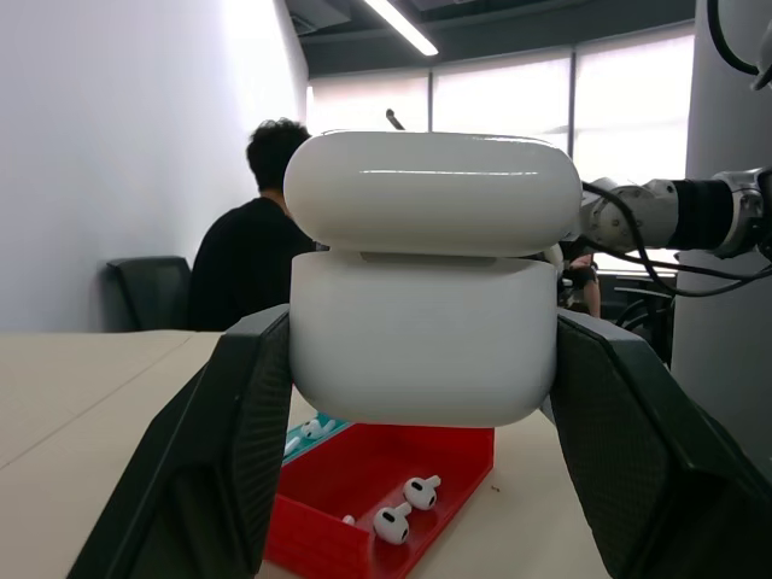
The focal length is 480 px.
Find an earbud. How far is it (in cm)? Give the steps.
Pixel: (419, 491)
Endpoints: (403, 492), (436, 492)
Size in pixels = 436 − 403 = 33 px
Physical size ≈ 1.9 cm
Distance from the camera = focal length × physical size ÷ size in pixels = 480 × 1.9 ÷ 33 = 27.6 cm
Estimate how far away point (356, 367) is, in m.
0.09
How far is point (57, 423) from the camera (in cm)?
42.1
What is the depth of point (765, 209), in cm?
36.2
